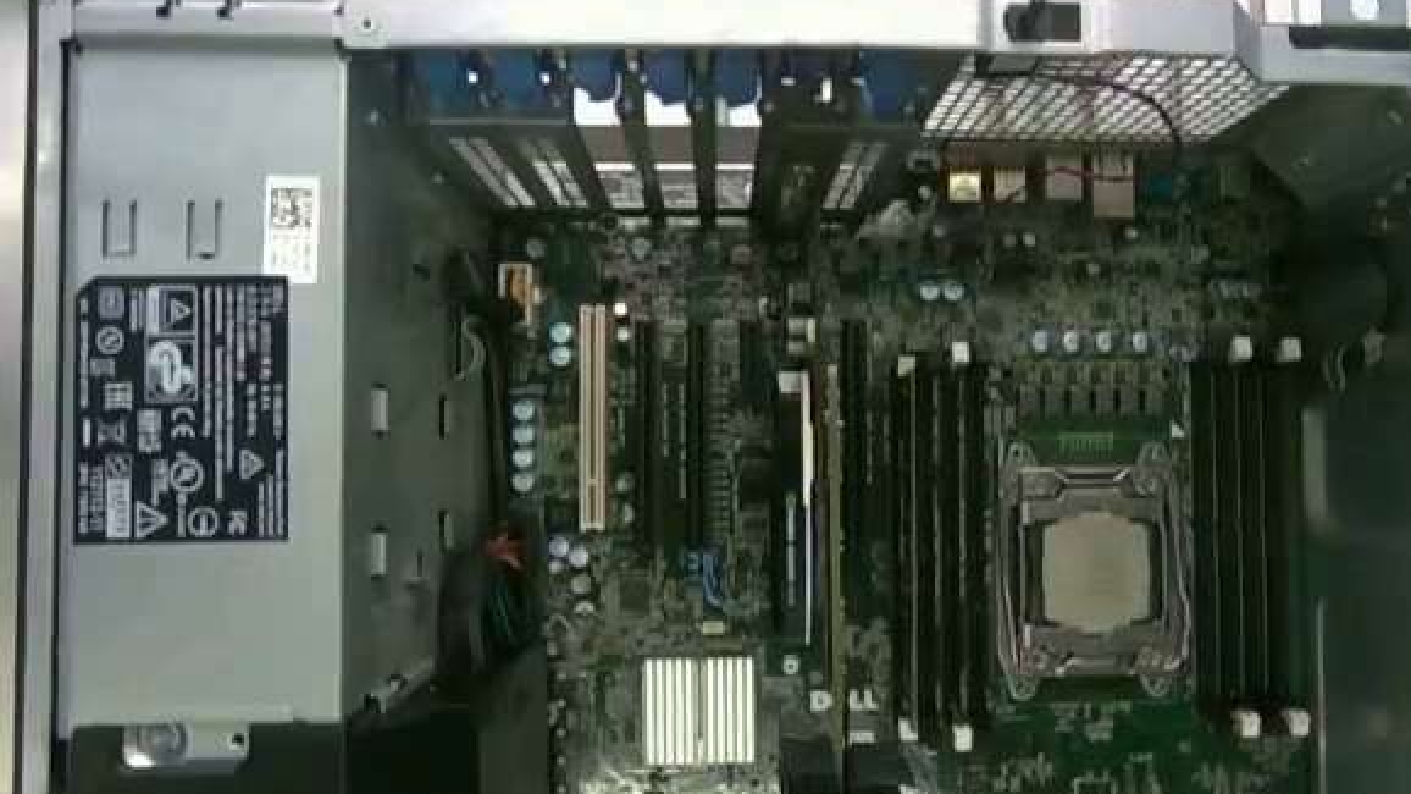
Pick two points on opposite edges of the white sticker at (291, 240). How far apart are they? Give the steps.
Real size ≈ 2.5 cm
Edge pixels: (291, 177), (291, 279)
Apparent size = 279 - 177 = 102 px
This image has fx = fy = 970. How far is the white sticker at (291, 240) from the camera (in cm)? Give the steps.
Depth = focal length × real size / apparent size = 970 × 2.5 / 102 = 23.8 cm
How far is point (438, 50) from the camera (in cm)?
23.6
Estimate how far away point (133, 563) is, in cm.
22.9
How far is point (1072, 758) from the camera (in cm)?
38.6
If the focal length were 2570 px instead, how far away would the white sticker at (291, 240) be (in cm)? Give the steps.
Depth = focal length × real size / apparent size = 2570 × 2.5 / 102 = 63.0 cm
